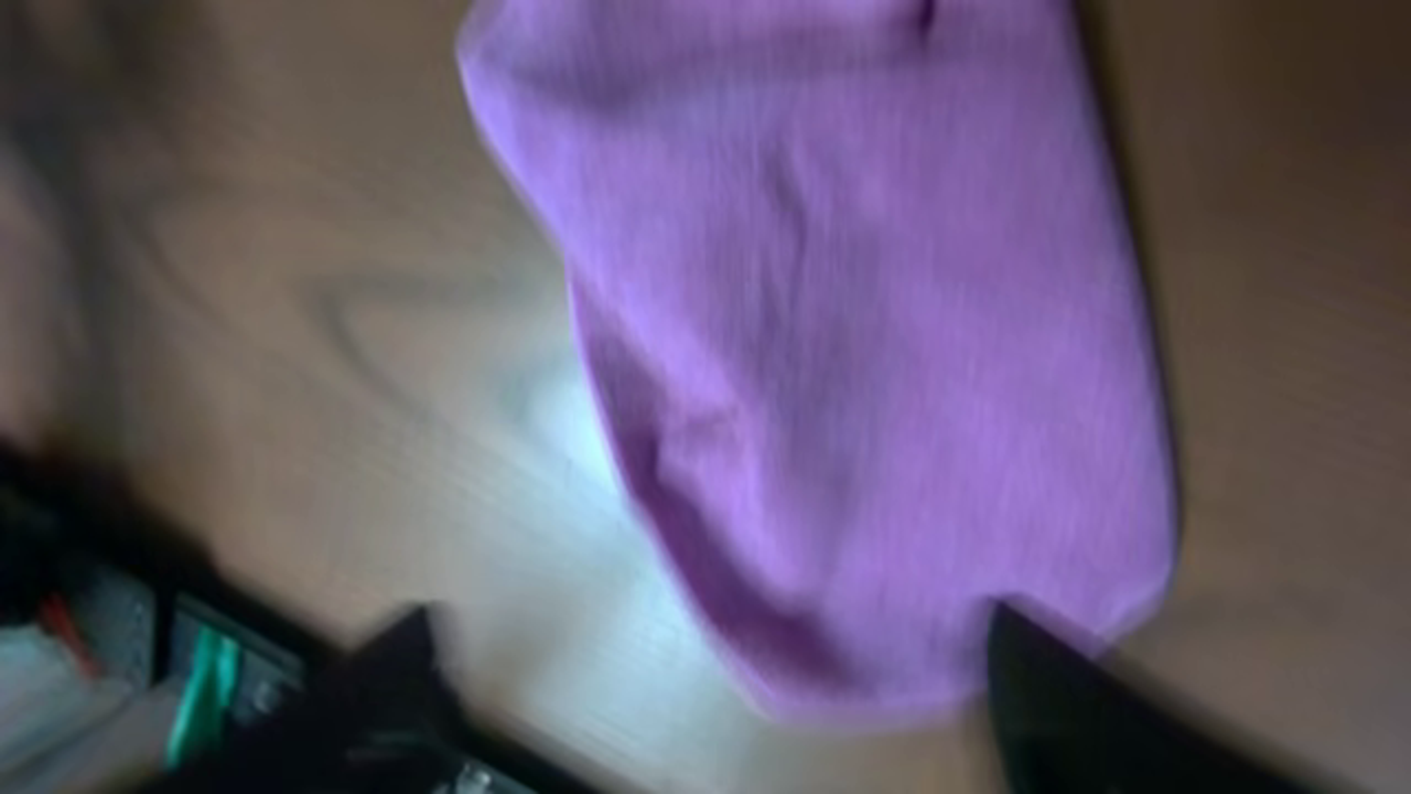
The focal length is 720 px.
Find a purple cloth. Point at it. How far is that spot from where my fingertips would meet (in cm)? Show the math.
Where the fingertips would meet: pixel (697, 656), depth ≈ 9.5 cm
Purple cloth: pixel (810, 175), depth ≈ 18.9 cm
Ahead = object depth − fingertip depth = 18.9 − 9.5 = 9.4 cm
Right of the fingertips ≈ 2.9 cm
Down from the fingertips ≈ -9.2 cm
Total distance = √(ahead² + right² + down²) = √(9.4² + 2.9² + (-9.2)²) = 13.5 cm
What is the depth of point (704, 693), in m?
0.290
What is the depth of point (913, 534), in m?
0.234
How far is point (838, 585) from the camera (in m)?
0.247
